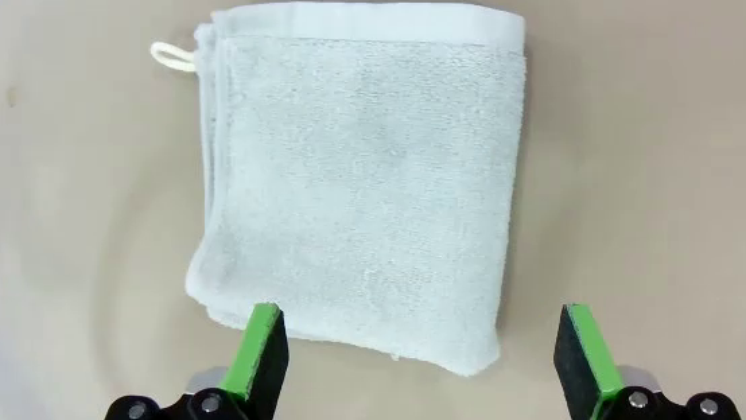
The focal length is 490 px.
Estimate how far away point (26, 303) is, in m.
0.359
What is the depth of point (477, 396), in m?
0.269
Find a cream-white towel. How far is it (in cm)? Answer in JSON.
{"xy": [361, 194], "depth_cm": 24.7}
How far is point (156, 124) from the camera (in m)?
0.285
